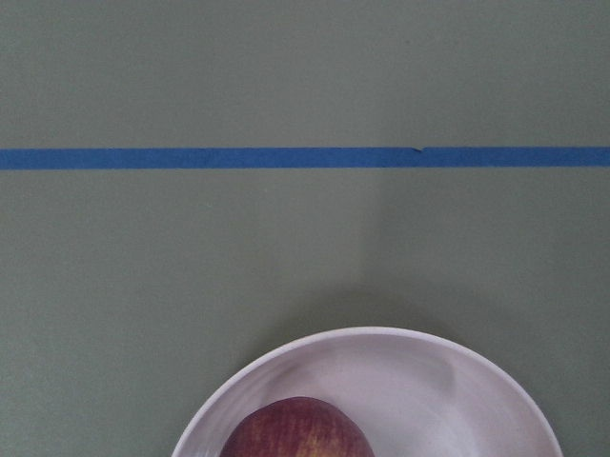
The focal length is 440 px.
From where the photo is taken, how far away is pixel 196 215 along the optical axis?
0.726 feet

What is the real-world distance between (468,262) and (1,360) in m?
0.25

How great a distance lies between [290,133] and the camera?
0.713 ft

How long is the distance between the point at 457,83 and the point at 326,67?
6.4cm

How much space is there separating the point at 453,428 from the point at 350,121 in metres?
0.17

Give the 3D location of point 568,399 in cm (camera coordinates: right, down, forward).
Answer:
(14.2, 9.1, 23.7)

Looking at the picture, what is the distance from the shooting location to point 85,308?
0.742 ft

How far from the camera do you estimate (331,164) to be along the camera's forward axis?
220mm

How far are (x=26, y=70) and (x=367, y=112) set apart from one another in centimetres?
16.5

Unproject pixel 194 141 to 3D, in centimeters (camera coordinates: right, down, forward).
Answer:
(-5.4, -4.4, 21.7)

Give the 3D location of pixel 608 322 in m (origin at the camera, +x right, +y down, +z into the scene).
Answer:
(0.160, 0.049, 0.233)

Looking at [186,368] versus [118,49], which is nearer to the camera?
[118,49]

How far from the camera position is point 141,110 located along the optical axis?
215 mm

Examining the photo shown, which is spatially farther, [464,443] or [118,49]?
[464,443]

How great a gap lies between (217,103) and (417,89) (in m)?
0.10

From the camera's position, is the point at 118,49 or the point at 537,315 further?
the point at 537,315

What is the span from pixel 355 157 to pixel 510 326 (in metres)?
0.12

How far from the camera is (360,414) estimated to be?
22.9cm

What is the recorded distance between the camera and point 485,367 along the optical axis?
209 mm

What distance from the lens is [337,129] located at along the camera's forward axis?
0.714 ft

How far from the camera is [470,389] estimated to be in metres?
0.22
